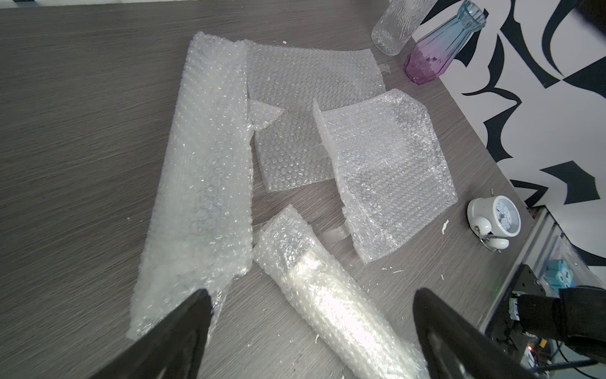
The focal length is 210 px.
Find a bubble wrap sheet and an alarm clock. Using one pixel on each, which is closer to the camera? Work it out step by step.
Bubble wrap sheet: pixel (320, 290), depth ≈ 23.6 cm
Alarm clock: pixel (493, 215), depth ≈ 39.5 cm
Compare the depths: 23.6 < 39.5
Closer to the camera: bubble wrap sheet
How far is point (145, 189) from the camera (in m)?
0.26
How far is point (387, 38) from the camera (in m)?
0.51
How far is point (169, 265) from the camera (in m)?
0.17
